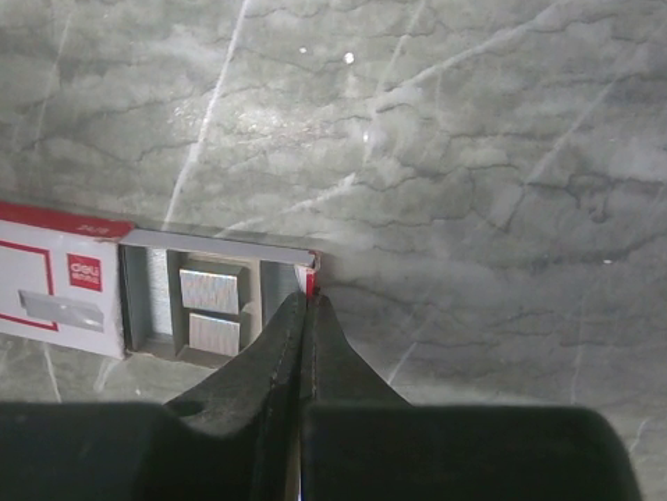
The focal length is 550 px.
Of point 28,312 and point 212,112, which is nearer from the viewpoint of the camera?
point 212,112

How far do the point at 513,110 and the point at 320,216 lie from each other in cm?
5.2

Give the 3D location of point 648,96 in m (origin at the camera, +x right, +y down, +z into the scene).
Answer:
(0.065, -0.032, 0.112)

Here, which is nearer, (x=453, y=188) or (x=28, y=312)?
(x=453, y=188)

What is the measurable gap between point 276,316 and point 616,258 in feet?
0.265

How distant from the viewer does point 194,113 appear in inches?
5.25

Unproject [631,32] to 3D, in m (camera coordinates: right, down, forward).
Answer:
(0.059, -0.043, 0.107)

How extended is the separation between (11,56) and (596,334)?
164 mm

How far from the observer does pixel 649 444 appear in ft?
0.495

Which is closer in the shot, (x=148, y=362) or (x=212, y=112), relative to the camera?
(x=212, y=112)

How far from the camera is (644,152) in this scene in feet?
0.383

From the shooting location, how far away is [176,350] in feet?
0.526

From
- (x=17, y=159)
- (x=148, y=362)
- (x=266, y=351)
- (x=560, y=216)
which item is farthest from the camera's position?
(x=148, y=362)

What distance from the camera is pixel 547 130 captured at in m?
0.119

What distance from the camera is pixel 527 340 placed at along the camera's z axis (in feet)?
0.471

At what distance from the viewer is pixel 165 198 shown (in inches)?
5.74

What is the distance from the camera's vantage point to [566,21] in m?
0.109

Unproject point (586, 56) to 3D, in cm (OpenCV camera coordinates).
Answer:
(5.2, -4.0, 11.1)

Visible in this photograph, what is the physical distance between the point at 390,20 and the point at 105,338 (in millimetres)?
116

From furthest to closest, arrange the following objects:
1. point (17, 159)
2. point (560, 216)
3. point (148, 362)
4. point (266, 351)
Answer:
point (148, 362) → point (17, 159) → point (560, 216) → point (266, 351)

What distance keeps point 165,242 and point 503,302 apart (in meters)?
0.090

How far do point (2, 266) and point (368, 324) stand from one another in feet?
0.342

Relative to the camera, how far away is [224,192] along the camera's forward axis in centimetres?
14.2
